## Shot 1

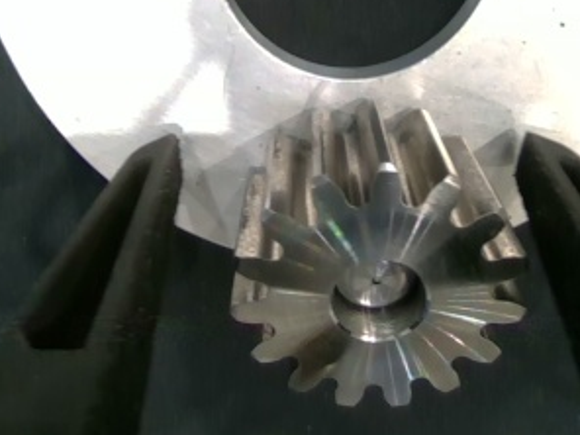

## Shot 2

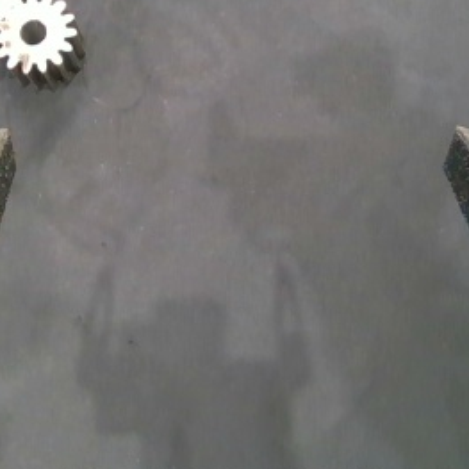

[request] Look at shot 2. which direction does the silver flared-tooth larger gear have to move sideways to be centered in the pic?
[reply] right
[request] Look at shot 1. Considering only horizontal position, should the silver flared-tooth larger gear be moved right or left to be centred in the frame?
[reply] left
